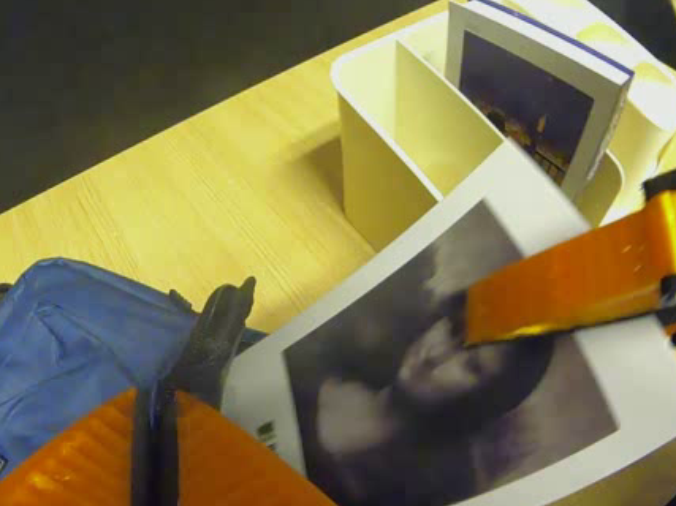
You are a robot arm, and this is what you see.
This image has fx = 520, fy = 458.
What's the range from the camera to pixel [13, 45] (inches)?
14.6in
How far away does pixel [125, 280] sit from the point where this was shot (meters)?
0.383m
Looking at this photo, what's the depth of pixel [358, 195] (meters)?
0.494m
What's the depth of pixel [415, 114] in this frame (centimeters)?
48.6cm
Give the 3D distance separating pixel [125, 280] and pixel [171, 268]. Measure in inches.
5.2in
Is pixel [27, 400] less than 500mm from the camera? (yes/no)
Yes
